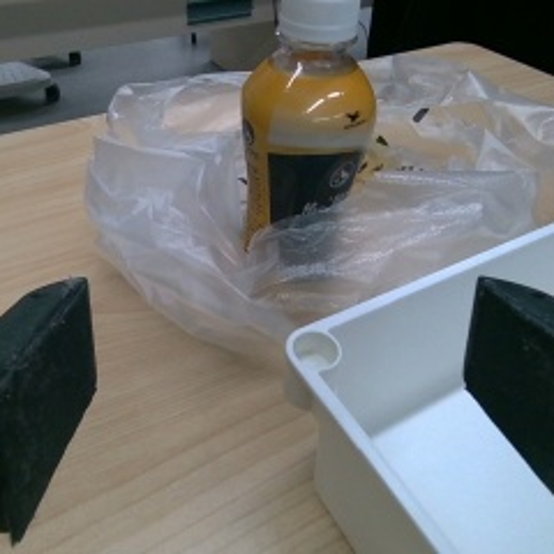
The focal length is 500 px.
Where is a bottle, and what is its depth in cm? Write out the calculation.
Pixel: (305, 128)
Edges: (243, 124), (375, 119)
Span in pixels = √((375 − 243)² + (124 − 119)²) = 132 px
Real span ≈ 5.4 cm
Distance from the camera = focal length × real span ÷ span in pixels = 500 × 5.4 ÷ 132 = 20.5 cm
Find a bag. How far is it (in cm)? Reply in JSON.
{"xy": [453, 174], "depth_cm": 20.9}
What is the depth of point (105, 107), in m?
1.75
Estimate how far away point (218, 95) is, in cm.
33.4
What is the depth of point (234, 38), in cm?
185.0
